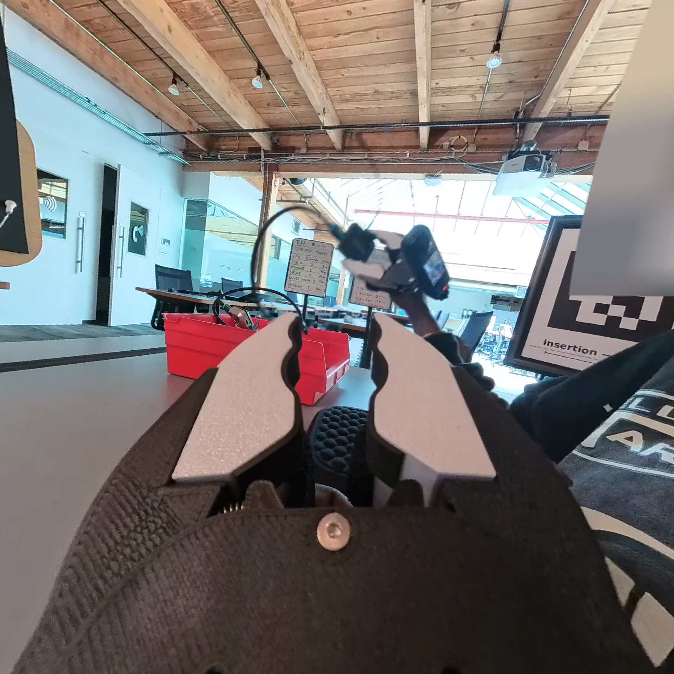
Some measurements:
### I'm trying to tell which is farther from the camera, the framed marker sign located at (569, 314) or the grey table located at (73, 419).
framed marker sign

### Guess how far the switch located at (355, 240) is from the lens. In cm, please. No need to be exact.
48

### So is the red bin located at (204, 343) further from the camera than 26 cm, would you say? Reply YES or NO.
YES

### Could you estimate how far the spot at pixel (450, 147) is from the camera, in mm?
3918

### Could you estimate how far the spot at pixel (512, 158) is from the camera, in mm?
3243

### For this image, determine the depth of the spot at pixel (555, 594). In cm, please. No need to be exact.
4

